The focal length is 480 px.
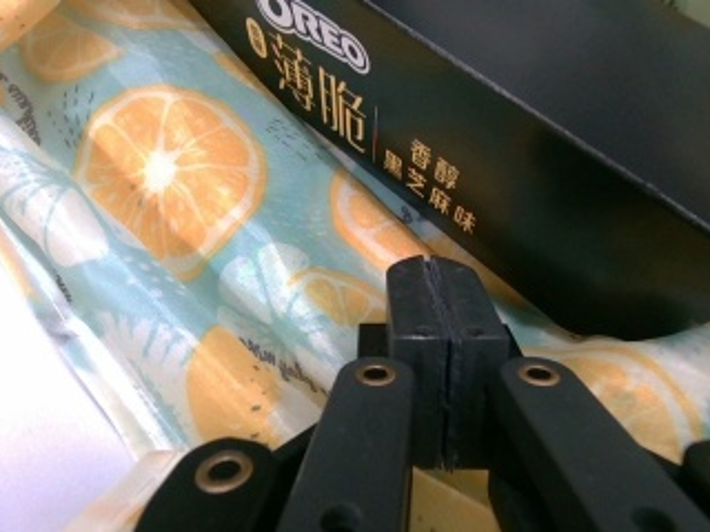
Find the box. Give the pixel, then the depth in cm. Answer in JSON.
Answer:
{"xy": [580, 145], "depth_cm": 8.2}

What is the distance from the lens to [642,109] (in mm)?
86

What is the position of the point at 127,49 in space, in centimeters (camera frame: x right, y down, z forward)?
(-6.5, -6.2, 14.2)

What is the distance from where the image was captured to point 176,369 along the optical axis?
3.88 inches

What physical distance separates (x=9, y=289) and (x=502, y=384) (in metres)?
0.122

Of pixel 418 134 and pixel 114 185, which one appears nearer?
pixel 418 134

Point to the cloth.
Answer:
(169, 167)

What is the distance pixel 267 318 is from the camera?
0.119 meters

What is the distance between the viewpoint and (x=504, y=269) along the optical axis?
114 millimetres

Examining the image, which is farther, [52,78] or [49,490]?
[52,78]

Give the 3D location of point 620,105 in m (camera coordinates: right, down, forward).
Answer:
(0.049, -0.030, 0.086)

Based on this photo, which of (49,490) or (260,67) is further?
(260,67)

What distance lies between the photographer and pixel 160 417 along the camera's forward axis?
0.301 ft

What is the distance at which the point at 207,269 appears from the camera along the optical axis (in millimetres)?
125

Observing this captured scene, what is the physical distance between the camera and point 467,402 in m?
0.075

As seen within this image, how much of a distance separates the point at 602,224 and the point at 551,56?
3.5 centimetres

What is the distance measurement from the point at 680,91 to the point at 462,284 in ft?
0.185

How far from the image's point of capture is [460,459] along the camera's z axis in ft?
0.252

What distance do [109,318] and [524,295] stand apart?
0.316ft
